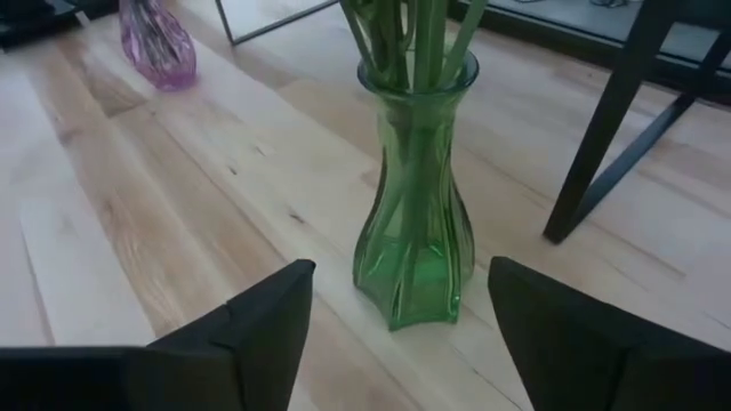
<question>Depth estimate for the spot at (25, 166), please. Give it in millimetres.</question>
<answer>308 mm</answer>
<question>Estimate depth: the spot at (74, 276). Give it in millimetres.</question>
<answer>228 mm</answer>
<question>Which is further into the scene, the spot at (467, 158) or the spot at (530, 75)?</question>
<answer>the spot at (530, 75)</answer>
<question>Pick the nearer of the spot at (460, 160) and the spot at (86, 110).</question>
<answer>the spot at (460, 160)</answer>
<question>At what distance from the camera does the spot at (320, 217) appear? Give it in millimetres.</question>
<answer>244 mm</answer>
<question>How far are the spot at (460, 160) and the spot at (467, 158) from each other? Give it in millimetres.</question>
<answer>6 mm</answer>
